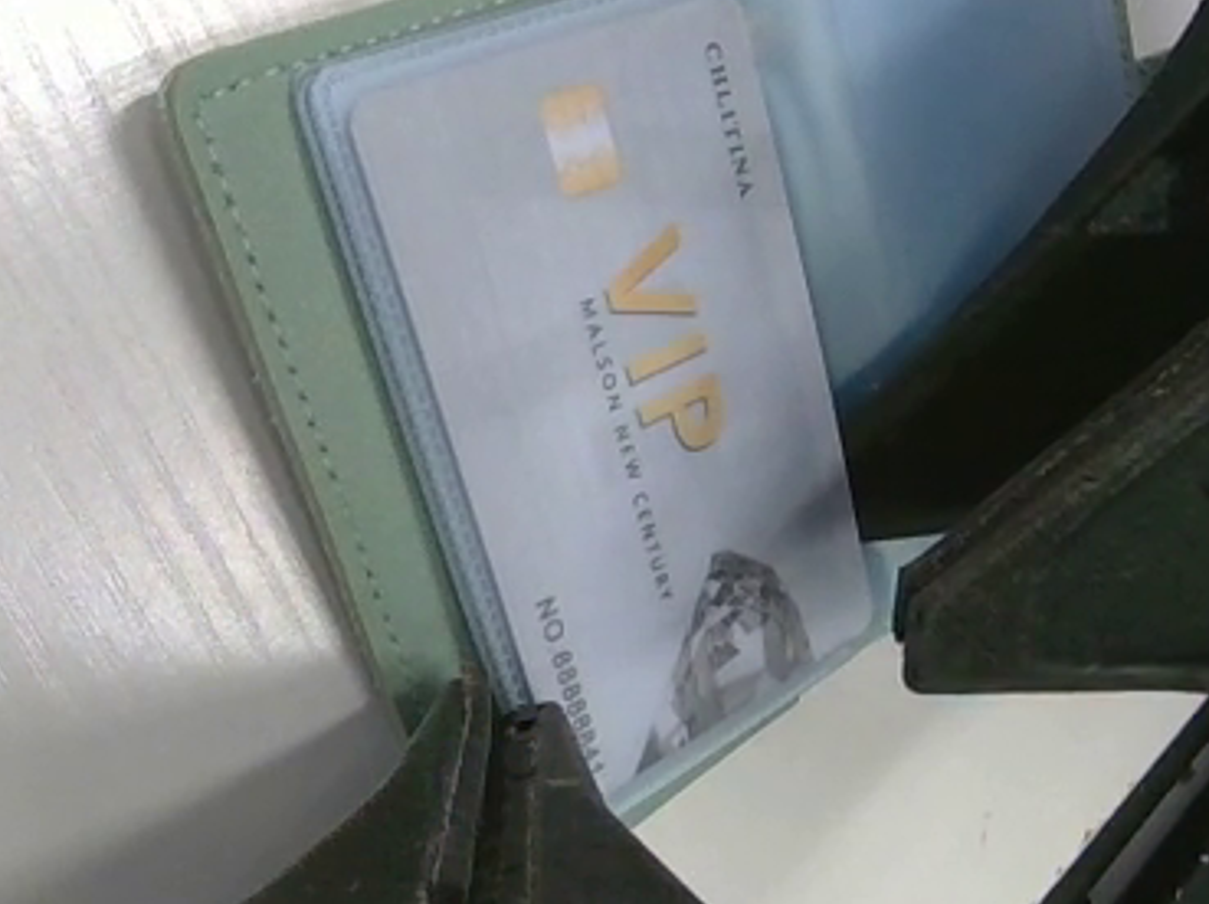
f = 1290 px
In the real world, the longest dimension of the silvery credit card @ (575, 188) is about 3.3 inches.
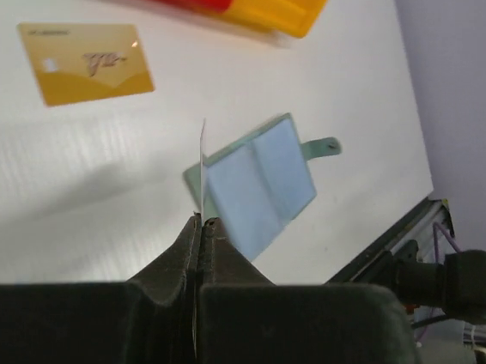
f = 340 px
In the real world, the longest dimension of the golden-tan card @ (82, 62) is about 3.3 inches.
